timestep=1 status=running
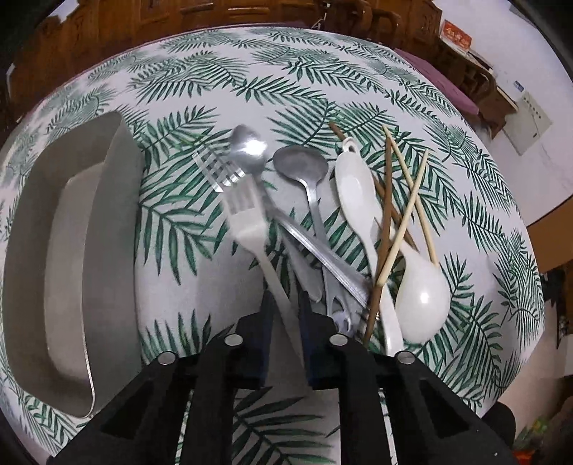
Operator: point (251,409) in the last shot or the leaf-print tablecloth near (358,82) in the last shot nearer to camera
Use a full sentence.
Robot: Comparing how far point (251,409) in the last shot and the leaf-print tablecloth near (358,82) in the last shot are from the camera, the nearer is point (251,409) in the last shot.
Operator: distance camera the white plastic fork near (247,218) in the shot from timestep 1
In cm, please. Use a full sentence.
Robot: From where the picture was taken, the white plastic fork near (247,218) in the shot from timestep 1 is about 14.1 centimetres away.
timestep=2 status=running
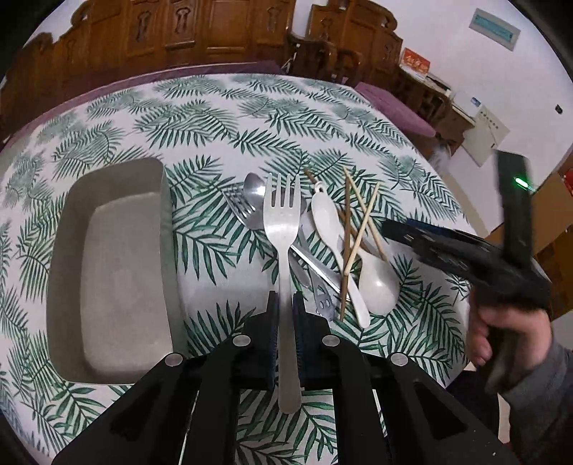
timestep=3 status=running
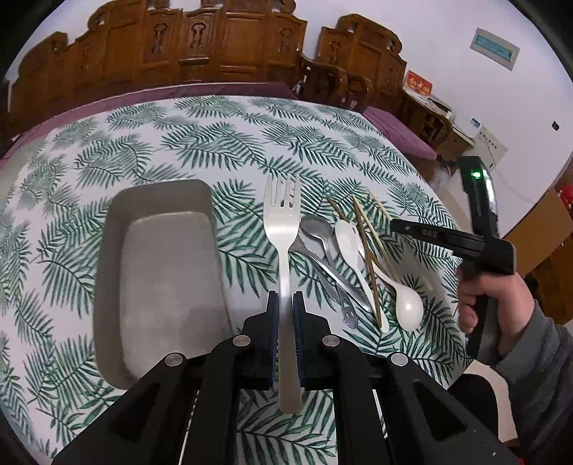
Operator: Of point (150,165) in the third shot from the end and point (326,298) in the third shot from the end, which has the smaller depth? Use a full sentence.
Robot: Depth-wise, of point (150,165) in the third shot from the end and point (326,298) in the third shot from the end, the nearer is point (326,298) in the third shot from the end.
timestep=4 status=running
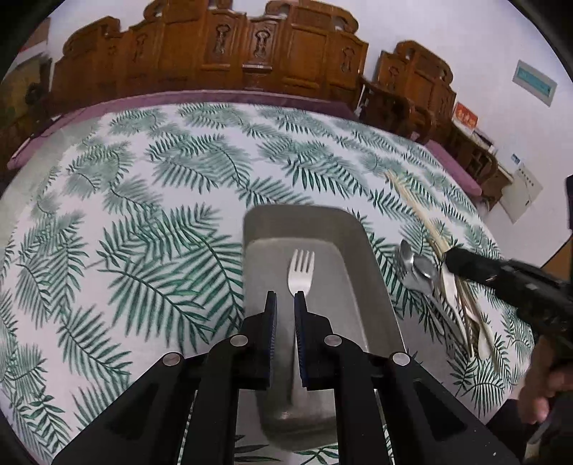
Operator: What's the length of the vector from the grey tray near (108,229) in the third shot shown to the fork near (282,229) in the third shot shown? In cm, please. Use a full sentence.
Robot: In the real scene, the grey tray near (108,229) in the third shot shown and the fork near (282,229) in the third shot shown are separated by 18.2 centimetres, point to point.
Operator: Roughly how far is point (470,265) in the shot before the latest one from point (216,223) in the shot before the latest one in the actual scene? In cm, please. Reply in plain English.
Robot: Straight-line distance, point (470,265) in the shot before the latest one to point (216,223) in the shot before the latest one: 30.2 centimetres.
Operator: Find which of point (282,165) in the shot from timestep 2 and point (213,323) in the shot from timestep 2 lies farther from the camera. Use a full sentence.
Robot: Between point (282,165) in the shot from timestep 2 and point (213,323) in the shot from timestep 2, the object deeper in the scene is point (282,165) in the shot from timestep 2.
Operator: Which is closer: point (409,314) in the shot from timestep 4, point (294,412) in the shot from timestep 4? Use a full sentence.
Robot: Point (409,314) in the shot from timestep 4 and point (294,412) in the shot from timestep 4 differ in depth, and the closer of them is point (294,412) in the shot from timestep 4.
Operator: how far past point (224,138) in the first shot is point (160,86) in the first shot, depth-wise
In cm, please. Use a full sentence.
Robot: The depth gap between point (224,138) in the first shot and the farther point (160,86) in the first shot is 3.3 centimetres.
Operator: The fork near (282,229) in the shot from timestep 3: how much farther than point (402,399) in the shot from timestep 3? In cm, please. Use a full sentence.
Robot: The distance from the camera to the fork near (282,229) in the shot from timestep 3 minus the distance to point (402,399) in the shot from timestep 3 comes out to 11.9 centimetres.
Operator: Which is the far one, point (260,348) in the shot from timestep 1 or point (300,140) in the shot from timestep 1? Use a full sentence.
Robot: Between point (300,140) in the shot from timestep 1 and point (260,348) in the shot from timestep 1, the one that lies farther from the camera is point (300,140) in the shot from timestep 1.
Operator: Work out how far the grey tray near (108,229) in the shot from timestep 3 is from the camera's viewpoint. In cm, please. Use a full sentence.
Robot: The estimated depth of the grey tray near (108,229) in the shot from timestep 3 from the camera is 17.3 centimetres.
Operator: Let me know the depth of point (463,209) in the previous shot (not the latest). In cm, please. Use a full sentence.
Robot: Relative to the camera, point (463,209) in the previous shot (not the latest) sits at a depth of 137.3 centimetres.
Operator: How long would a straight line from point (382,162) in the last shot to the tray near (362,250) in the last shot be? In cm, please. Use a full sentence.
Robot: A straight line from point (382,162) in the last shot to the tray near (362,250) in the last shot would be 33.8 centimetres long.
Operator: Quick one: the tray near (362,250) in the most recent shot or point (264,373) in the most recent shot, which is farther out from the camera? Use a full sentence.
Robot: From the camera's viewpoint, the farther of point (264,373) in the most recent shot and the tray near (362,250) in the most recent shot is the tray near (362,250) in the most recent shot.
